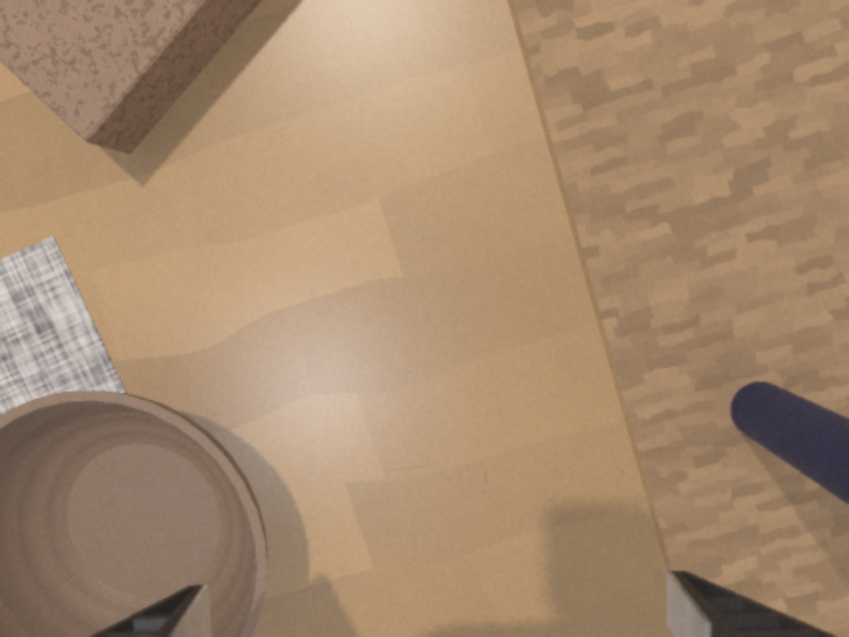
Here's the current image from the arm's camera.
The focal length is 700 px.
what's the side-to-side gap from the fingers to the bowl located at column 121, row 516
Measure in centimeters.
Maybe 10.5 centimeters left.
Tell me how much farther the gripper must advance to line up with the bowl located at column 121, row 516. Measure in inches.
3.0 inches ahead.
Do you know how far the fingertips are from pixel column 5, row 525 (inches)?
6.0 inches from the fingertips.
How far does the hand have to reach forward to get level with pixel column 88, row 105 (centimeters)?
Estimated 4.9 centimeters.
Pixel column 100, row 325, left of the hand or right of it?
The answer is left.
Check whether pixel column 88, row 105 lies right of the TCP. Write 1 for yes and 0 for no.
0
